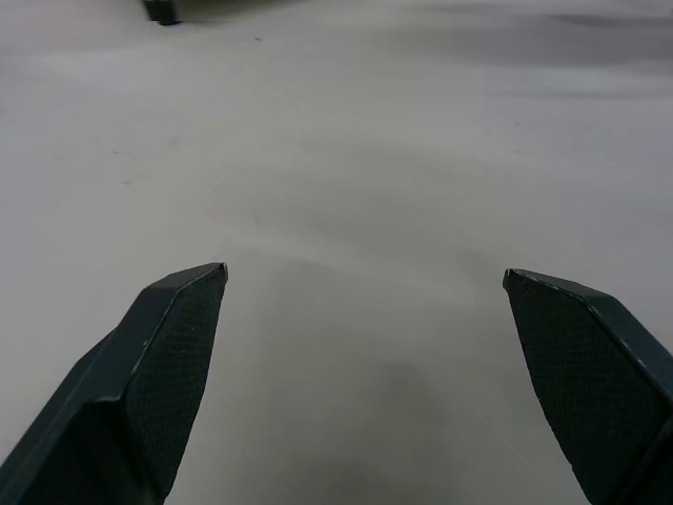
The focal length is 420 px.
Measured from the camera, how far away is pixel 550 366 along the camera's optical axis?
0.264 feet

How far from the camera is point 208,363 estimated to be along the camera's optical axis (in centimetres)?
8.5

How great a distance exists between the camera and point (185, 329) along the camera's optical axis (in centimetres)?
7.4

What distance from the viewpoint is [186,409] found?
7.3cm

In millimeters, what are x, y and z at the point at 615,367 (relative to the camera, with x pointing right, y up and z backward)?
(43, -18, -64)

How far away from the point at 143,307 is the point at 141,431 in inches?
0.77

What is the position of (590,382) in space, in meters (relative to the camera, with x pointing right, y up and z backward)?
(0.043, -0.022, -0.069)

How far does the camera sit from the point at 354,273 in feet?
0.452

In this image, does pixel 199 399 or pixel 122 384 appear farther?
pixel 199 399

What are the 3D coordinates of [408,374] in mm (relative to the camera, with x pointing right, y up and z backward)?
(18, -30, -103)

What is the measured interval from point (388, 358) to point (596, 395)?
5.1 cm

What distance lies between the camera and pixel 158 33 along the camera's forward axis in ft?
0.966

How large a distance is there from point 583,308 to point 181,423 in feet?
0.239

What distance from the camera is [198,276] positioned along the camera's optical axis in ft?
0.273

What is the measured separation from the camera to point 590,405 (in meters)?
0.069

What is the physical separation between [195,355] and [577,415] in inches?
2.75

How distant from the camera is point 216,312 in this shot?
92mm
